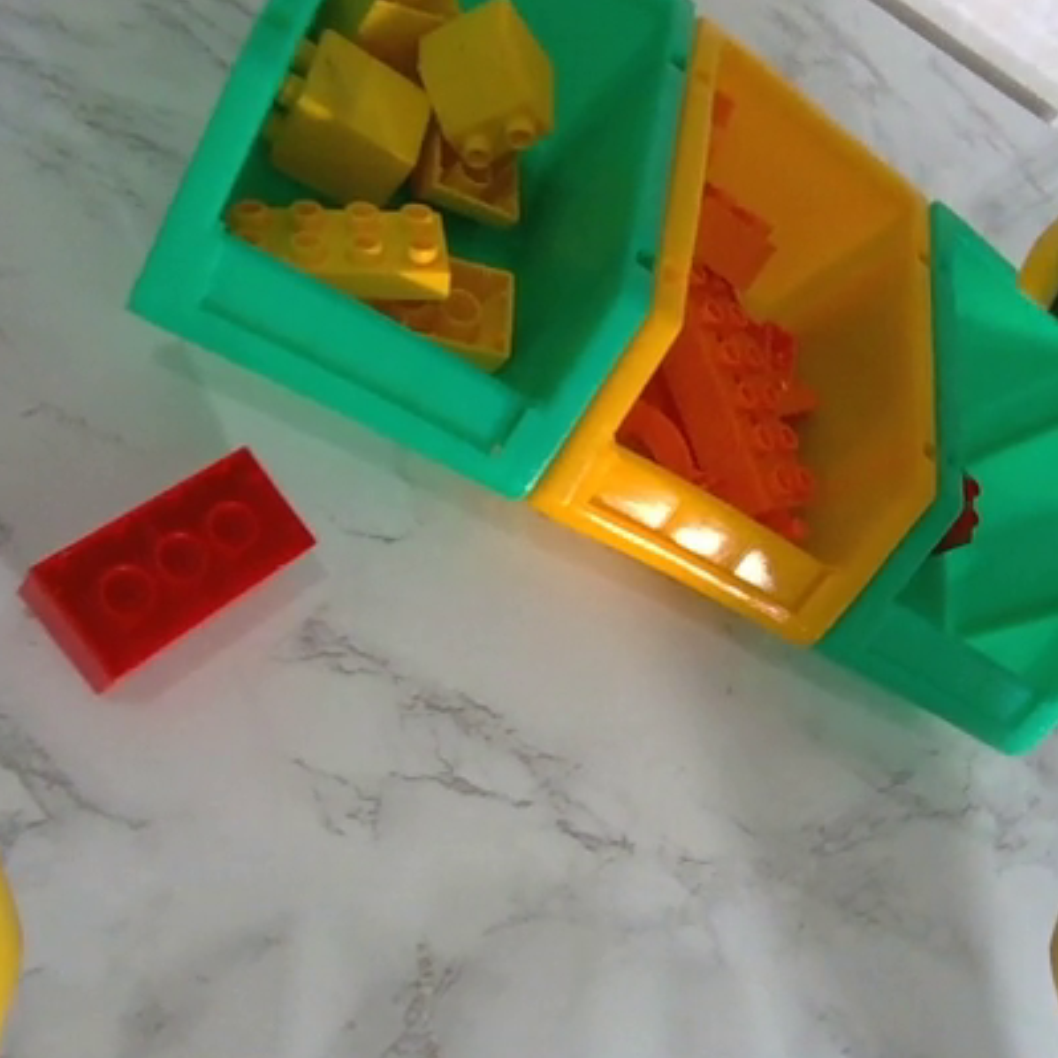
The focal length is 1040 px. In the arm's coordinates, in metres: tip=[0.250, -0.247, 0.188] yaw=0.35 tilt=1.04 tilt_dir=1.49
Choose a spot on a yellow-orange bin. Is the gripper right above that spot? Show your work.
Yellow-orange bin: at (841, 282)
Spot straight below the gripper: (79, 955)
Gap right in the picture ≈ 0.238 m
Gap up in the picture ≈ 0.260 m
Picture right, in the arm's axes = (cos(yaw), sin(yaw)) = (cos(0.35), sin(0.35)) = (0.939, 0.343)
Picture up, in the arm's axes = (-sin(yaw), cos(yaw)) = (-0.343, 0.939)
Move = gap right × picture right + gap up × picture up = 0.238 × (0.939, 0.343) + 0.260 × (-0.343, 0.939) = (0.134, 0.326) m
Target = tip + move = (0.250, -0.247) + (0.134, 0.326) = (0.384, 0.079) m
Length of the move = √(0.134² + 0.326²) = 0.352 m
Lined up (within 0.02 m)? 0.352 ≥ 0.02, so no
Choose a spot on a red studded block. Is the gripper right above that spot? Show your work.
Red studded block: at (171, 560)
Spot straight below the gripper: (79, 955)
Gap right in the picture ≈ 0.003 m
Gap up in the picture ≈ 0.089 m
Picture right, in the arm's axes = (cos(yaw), sin(yaw)) = (cos(0.35), sin(0.35)) = (0.939, 0.343)
Picture up, in the arm's axes = (-sin(yaw), cos(yaw)) = (-0.343, 0.939)
Move = gap right × picture right + gap up × picture up = 0.003 × (0.939, 0.343) + 0.089 × (-0.343, 0.939) = (-0.028, 0.085) m
Target = tip + move = (0.250, -0.247) + (-0.028, 0.085) = (0.222, -0.162) m
Length of the move = √((-0.028)² + 0.085²) = 0.089 m
Lined up (within 0.02 m)? 0.089 ≥ 0.02, so no
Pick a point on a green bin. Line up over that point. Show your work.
Green bin: at (613, 22)
Spot straight below the gripper: (79, 955)
Gap right in the picture ≈ 0.107 m
Gap up in the picture ≈ 0.295 m
Picture right, in the arm's axes = (cos(yaw), sin(yaw)) = (cos(0.35), sin(0.35)) = (0.939, 0.343)
Picture up, in the arm's axes = (-sin(yaw), cos(yaw)) = (-0.343, 0.939)
Move = gap right × picture right + gap up × picture up = 0.107 × (0.939, 0.343) + 0.295 × (-0.343, 0.939) = (-0.001, 0.314) m
Target = tip + move = (0.250, -0.247) + (-0.001, 0.314) = (0.249, 0.067) m
Length of the move = √((-0.001)² + 0.314²) = 0.314 m
Lined up to begin with (within 0.02 m)? 0.314 ≥ 0.02, so no
